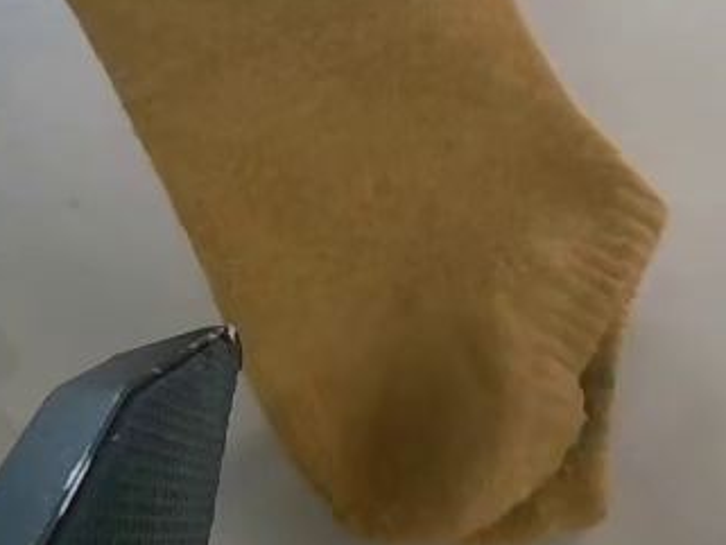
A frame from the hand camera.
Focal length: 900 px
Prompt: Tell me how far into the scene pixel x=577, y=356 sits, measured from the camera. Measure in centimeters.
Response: 14.5 centimeters.

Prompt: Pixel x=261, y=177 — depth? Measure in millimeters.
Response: 148 millimeters.

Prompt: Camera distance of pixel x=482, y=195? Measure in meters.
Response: 0.150 meters.

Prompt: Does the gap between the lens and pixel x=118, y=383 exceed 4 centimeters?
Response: Yes.

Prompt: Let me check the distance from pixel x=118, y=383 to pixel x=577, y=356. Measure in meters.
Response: 0.086 meters.

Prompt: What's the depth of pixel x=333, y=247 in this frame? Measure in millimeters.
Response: 148 millimeters.

